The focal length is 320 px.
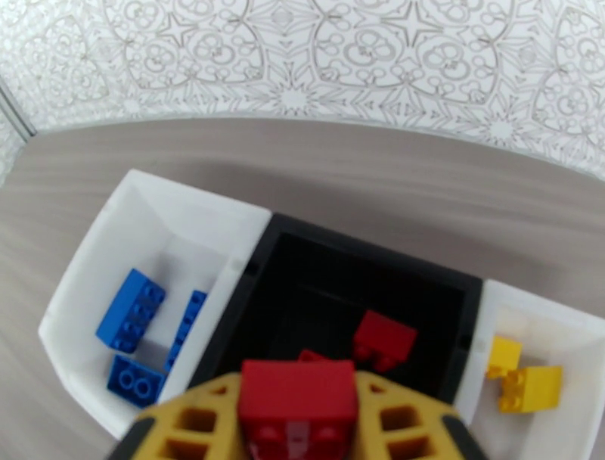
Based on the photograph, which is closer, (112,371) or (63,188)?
(112,371)

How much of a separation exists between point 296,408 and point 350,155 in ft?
0.84

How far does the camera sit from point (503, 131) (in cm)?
28.9

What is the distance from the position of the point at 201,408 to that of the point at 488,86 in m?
0.34

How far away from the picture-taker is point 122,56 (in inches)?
11.99

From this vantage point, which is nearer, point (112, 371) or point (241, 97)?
point (112, 371)

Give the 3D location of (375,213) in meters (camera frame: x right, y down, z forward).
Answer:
(0.064, -0.017, 0.259)

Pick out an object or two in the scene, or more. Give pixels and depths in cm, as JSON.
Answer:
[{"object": "black bin", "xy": [362, 251], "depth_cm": 15.6}, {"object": "red plastic brick", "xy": [297, 397], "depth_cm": 7.4}]

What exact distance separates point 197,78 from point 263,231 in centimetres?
26.5

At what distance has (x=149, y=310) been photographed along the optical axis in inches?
8.58

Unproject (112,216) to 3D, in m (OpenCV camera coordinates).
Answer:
(-0.130, -0.012, 0.191)

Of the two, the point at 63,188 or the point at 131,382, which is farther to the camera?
the point at 63,188

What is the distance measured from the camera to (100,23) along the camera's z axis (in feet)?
0.84

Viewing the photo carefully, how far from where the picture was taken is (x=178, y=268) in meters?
0.25

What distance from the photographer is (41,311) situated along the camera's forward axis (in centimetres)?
24.2

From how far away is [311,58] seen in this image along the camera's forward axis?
0.928 feet

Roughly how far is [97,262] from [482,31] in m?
0.37

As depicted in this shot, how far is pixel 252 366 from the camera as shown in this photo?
81mm
